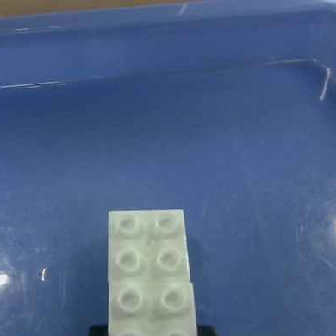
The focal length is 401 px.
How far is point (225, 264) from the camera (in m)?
0.179
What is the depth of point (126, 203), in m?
0.196
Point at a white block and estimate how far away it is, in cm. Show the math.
Pixel: (152, 293)
Edge pixels: (108, 294), (193, 294)
Apparent span = 193 - 108 = 85 px
Physical span ≈ 3.1 cm
Depth = focal length * physical span / apparent span = 401 * 3.1 / 85 = 14.6 cm
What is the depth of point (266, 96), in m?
0.231
